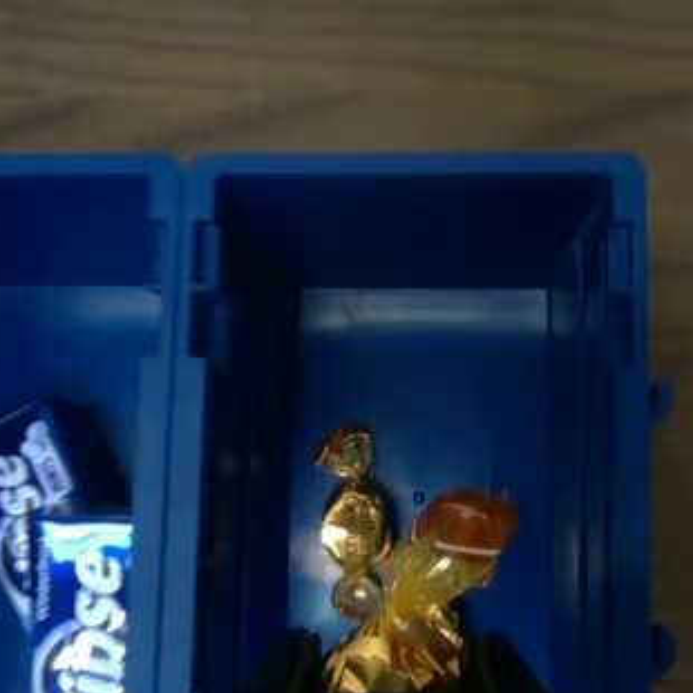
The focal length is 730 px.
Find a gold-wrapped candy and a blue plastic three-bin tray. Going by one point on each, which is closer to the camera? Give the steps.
Gold-wrapped candy: pixel (354, 517), depth ≈ 22.0 cm
Blue plastic three-bin tray: pixel (255, 300), depth ≈ 19.8 cm
Compare the depths: 19.8 < 22.0
Closer to the camera: blue plastic three-bin tray
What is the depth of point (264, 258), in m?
0.208
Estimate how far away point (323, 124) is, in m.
0.250
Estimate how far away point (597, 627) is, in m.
0.163
